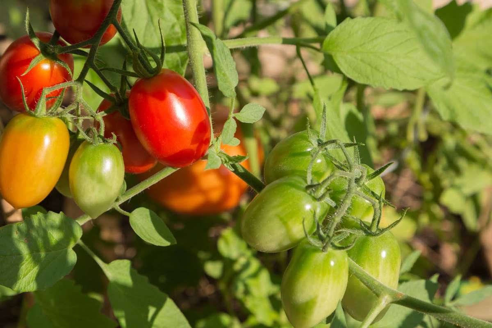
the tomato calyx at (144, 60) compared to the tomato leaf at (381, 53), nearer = the tomato calyx
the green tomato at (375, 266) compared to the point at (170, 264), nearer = the green tomato at (375, 266)
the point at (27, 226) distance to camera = 36.1 centimeters
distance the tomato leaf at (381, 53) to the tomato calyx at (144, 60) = 14.0 centimeters
